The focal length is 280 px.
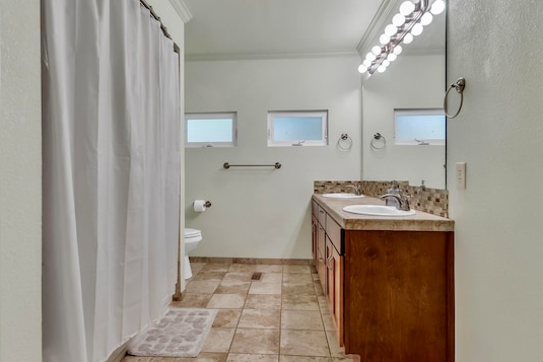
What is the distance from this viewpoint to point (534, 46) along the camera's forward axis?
91 cm

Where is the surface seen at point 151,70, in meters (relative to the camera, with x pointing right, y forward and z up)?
(-0.66, 1.49, 0.61)

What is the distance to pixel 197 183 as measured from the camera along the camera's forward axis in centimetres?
312

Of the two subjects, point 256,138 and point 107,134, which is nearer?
point 107,134

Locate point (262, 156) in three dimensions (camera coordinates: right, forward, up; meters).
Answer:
(-0.11, 3.07, 0.27)

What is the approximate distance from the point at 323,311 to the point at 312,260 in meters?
0.98

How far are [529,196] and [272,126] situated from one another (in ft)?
7.89

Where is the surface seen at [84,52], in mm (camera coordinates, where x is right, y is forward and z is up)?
(-729, 1042, 503)

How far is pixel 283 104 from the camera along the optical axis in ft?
9.96

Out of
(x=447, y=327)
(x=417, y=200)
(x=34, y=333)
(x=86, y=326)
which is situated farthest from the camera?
(x=417, y=200)

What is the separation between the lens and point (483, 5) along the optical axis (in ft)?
3.76

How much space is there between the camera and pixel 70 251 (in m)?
0.98

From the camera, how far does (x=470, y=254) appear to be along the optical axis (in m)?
1.28

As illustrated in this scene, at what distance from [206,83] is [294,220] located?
181 cm

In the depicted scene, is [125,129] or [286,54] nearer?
[125,129]

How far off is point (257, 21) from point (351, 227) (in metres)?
1.95

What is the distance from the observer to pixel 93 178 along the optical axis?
3.57ft

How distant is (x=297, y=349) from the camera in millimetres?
1687

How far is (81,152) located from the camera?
107 centimetres

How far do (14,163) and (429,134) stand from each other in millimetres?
1984

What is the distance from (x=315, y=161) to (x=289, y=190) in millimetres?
414

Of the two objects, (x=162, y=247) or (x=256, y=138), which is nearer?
(x=162, y=247)

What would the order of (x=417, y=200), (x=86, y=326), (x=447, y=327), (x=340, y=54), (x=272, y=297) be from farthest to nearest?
1. (x=340, y=54)
2. (x=272, y=297)
3. (x=417, y=200)
4. (x=447, y=327)
5. (x=86, y=326)
